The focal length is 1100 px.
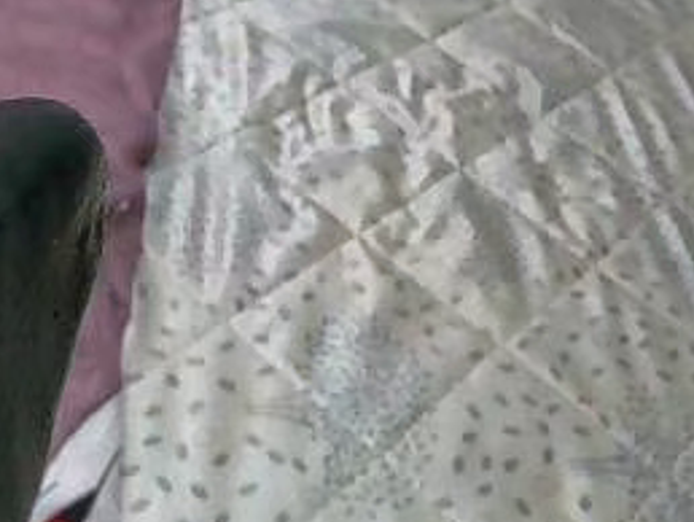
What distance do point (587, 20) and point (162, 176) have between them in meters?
0.39

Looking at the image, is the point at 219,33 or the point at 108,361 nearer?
the point at 108,361

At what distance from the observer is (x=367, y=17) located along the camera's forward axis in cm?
73.1

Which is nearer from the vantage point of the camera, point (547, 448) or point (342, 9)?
point (547, 448)

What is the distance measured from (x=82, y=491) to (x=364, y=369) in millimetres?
146

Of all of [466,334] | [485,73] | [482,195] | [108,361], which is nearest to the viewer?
[108,361]

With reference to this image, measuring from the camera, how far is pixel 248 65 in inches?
26.03

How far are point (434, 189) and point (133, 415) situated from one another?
231 mm

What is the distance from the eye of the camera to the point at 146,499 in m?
0.46

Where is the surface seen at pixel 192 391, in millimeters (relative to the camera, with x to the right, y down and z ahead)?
(-67, 56, 494)

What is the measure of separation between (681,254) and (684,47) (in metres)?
0.25

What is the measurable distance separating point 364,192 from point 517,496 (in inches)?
7.51

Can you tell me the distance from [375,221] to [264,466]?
16.8cm

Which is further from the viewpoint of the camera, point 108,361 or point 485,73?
point 485,73

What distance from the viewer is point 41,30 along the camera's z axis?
23.35 inches

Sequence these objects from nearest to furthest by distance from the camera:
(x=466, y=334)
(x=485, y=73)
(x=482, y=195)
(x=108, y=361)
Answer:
(x=108, y=361) < (x=466, y=334) < (x=482, y=195) < (x=485, y=73)

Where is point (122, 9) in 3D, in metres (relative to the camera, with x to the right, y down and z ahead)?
(-0.131, -0.147, 0.631)

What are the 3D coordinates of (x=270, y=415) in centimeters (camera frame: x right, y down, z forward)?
(-3.3, 6.6, 49.6)

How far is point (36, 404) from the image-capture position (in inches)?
3.59

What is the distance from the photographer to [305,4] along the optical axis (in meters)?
0.72

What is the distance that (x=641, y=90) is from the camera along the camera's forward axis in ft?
2.50

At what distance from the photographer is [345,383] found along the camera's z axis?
519 mm

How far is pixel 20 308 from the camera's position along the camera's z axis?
0.273 ft
